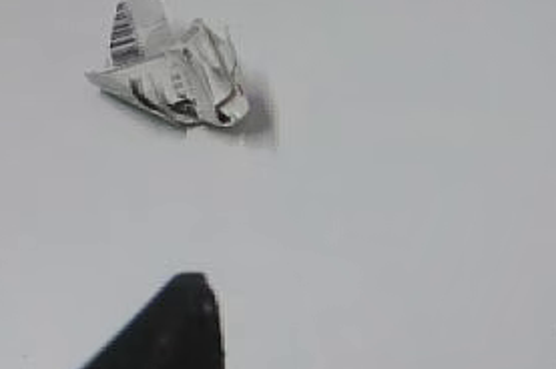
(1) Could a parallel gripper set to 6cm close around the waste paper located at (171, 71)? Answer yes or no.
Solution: yes
